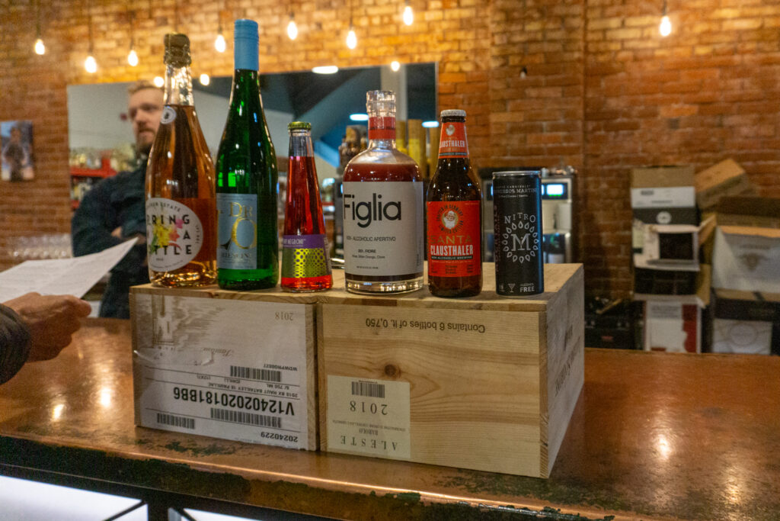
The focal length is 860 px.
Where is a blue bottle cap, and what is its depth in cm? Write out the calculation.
Pixel: (246, 44)
Edges: (245, 19), (247, 69)
Size in pixels = sqrt((247 - 245)^2 + (69 - 19)^2) = 50 px
Actual size: about 6.1 cm
Depth = focal length * actual size / size in pixels = 860 * 6.1 / 50 = 104.9 cm
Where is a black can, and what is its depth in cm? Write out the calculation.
Pixel: (518, 233)
Edges: (515, 172), (519, 295)
Size in pixels = sqrt((519 - 515)^2 + (295 - 172)^2) = 123 px
Actual size: about 13.9 cm
Depth = focal length * actual size / size in pixels = 860 * 13.9 / 123 = 97.2 cm
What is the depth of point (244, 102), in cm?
111.1
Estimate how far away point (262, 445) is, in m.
1.056
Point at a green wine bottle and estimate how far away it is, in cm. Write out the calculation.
Pixel: (247, 179)
Edges: (244, 20), (249, 289)
Size in pixels = sqrt((249 - 244)^2 + (289 - 20)^2) = 269 px
Actual size: about 33.9 cm
Depth = focal length * actual size / size in pixels = 860 * 33.9 / 269 = 108.4 cm
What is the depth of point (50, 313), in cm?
131.1
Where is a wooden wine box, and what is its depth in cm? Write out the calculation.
Pixel: (452, 374)
Edges: (319, 384), (581, 367)
Size in pixels = sqrt((581 - 319)^2 + (384 - 367)^2) = 263 px
Actual size: about 29.8 cm
Depth = focal length * actual size / size in pixels = 860 * 29.8 / 263 = 97.4 cm
